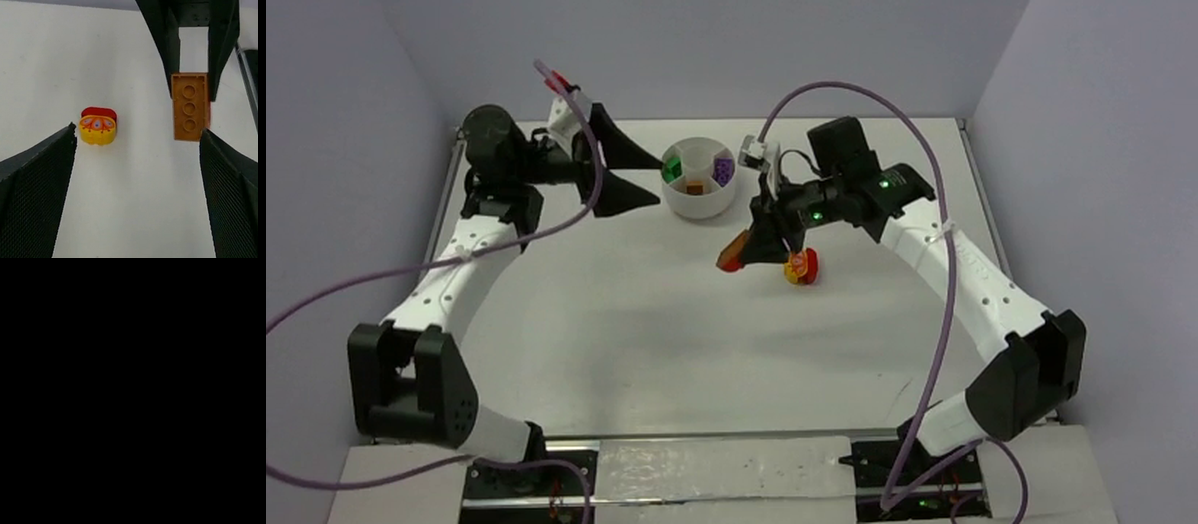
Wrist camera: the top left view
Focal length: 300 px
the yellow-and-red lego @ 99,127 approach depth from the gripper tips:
0.205 meters.
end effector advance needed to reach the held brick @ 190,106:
0.089 meters.
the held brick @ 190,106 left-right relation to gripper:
Right.
